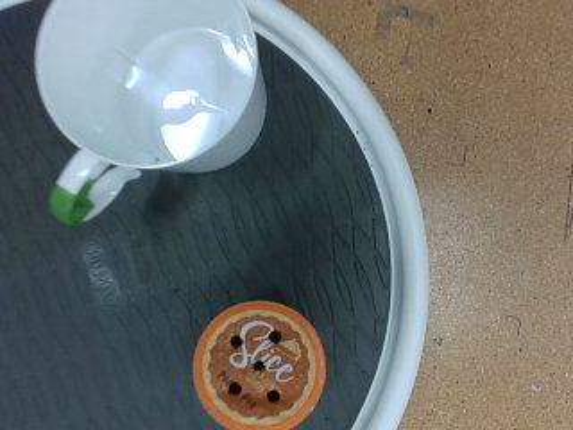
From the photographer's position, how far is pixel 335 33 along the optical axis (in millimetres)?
438

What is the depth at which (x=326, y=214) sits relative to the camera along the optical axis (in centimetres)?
25.8

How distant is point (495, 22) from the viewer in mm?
438

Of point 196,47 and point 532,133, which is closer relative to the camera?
point 196,47

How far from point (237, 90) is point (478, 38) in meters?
0.271

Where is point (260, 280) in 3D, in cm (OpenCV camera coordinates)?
(-1.6, 3.1, 25.7)

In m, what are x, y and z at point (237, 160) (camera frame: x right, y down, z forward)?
(-0.028, -0.026, 0.261)

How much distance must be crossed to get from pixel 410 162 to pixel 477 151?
5.2cm

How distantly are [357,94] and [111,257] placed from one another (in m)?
0.137

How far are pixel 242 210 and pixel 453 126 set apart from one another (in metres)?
0.240

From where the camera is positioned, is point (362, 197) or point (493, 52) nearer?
point (362, 197)

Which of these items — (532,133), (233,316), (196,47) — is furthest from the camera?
(532,133)

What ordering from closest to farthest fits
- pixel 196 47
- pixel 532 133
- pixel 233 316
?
1. pixel 233 316
2. pixel 196 47
3. pixel 532 133

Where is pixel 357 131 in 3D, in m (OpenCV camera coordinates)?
(0.029, -0.039, 0.255)

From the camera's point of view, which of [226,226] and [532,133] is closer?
[226,226]

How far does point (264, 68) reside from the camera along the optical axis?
260mm

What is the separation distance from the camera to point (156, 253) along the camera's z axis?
0.259m

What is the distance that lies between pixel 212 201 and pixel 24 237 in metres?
0.090

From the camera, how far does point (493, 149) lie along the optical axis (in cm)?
43.3

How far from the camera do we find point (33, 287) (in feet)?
0.850

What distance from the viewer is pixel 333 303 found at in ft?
0.839

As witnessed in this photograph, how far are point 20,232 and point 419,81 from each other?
1.014ft

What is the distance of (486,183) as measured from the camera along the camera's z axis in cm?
43.2
